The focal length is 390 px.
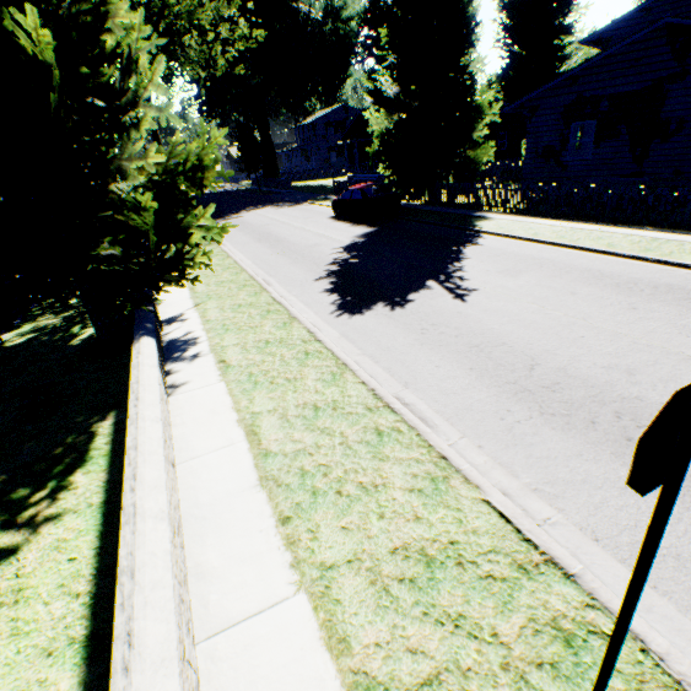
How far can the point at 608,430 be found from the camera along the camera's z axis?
4.72 meters

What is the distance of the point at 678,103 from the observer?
1561 cm

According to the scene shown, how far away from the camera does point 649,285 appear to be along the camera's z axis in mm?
8690

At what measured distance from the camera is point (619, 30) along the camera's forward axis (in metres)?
23.2

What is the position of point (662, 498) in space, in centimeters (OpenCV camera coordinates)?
(133, 64, 163)

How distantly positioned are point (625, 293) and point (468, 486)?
692 centimetres

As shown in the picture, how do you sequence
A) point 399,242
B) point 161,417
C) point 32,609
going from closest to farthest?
point 32,609 → point 161,417 → point 399,242

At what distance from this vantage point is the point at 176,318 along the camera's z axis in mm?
9668

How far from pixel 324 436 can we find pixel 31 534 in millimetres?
3310

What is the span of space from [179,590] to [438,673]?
195 cm

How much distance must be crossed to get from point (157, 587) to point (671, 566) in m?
4.01

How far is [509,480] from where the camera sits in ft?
13.8

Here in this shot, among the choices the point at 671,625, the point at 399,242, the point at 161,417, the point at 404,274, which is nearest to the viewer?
the point at 671,625

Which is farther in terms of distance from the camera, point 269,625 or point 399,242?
point 399,242

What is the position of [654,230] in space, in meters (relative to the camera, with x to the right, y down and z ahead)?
(9.92, -3.70, 12.54)

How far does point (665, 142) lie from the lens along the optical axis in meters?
16.3

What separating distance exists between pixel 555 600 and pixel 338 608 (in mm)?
1666

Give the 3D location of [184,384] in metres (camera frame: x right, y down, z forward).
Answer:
(-2.71, 0.66, 6.62)

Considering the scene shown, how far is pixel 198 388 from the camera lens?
646 centimetres

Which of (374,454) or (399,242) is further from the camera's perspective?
(399,242)

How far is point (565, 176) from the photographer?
19269mm

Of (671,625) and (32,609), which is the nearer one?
(671,625)

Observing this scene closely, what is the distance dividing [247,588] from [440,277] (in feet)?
29.5
